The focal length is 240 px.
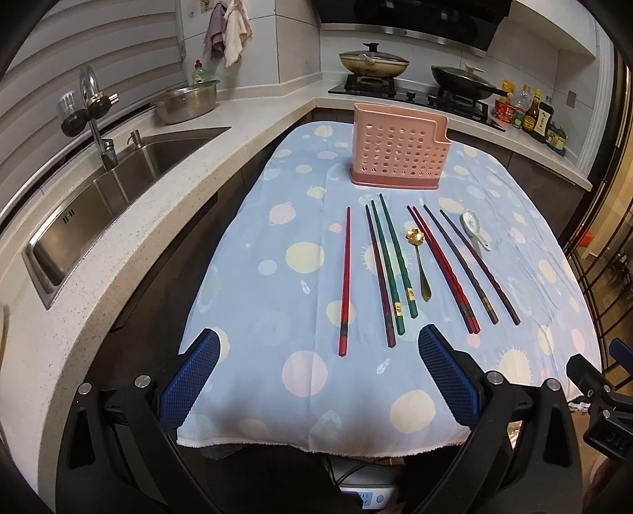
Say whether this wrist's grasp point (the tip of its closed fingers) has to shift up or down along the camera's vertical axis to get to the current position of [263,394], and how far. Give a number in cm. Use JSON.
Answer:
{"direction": "down", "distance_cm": 10.1}

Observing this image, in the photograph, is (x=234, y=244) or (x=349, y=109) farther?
(x=349, y=109)

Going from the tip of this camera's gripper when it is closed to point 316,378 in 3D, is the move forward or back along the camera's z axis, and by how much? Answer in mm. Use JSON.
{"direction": "forward", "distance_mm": 88}

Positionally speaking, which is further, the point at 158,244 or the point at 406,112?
the point at 406,112

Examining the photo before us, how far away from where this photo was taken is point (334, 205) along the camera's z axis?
1.303 ft

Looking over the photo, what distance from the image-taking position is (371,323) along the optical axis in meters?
0.259

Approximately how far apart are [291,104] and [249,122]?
0.715ft

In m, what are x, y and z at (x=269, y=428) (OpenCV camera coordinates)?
(-0.046, 0.165, 0.188)

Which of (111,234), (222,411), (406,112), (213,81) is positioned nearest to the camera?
(222,411)

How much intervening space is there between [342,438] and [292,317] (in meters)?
0.143

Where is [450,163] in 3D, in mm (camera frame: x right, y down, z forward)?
(347, -242, 535)

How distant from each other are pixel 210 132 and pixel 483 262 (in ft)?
2.195

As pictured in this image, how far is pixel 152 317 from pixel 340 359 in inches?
10.87

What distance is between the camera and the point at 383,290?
0.930 ft

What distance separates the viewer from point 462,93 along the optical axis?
29.57 inches

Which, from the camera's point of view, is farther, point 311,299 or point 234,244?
point 234,244

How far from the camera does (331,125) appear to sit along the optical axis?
0.625 metres

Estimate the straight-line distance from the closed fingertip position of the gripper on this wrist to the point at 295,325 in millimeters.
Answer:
136

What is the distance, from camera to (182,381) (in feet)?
0.230

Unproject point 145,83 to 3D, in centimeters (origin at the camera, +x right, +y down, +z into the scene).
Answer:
(-67.7, -68.4, 58.9)

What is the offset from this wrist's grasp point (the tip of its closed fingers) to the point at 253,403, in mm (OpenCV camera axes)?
(-62, 109, 70)

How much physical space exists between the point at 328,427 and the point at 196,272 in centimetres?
33.0

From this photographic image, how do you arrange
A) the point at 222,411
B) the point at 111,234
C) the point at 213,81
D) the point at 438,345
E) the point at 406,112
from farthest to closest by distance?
the point at 213,81
the point at 406,112
the point at 111,234
the point at 222,411
the point at 438,345

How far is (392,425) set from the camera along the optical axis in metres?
0.184

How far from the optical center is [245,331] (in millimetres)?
252

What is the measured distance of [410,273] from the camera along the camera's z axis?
1.001ft

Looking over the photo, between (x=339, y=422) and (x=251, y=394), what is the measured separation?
0.090 metres
